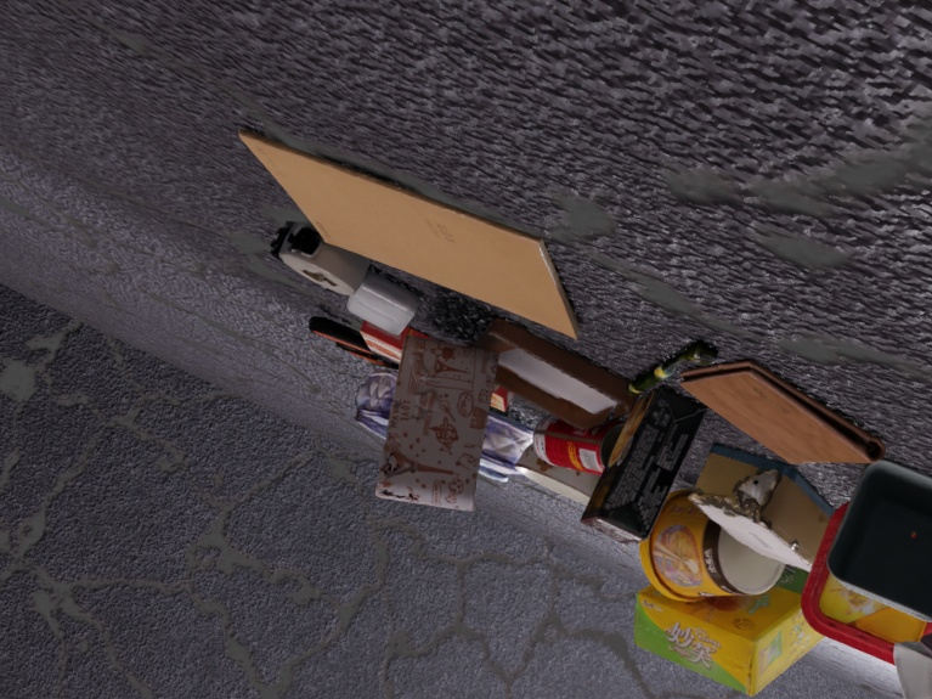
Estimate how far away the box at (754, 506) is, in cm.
99.2
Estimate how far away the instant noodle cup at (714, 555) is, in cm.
114.3
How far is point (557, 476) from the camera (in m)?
1.183
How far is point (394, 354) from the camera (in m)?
1.075
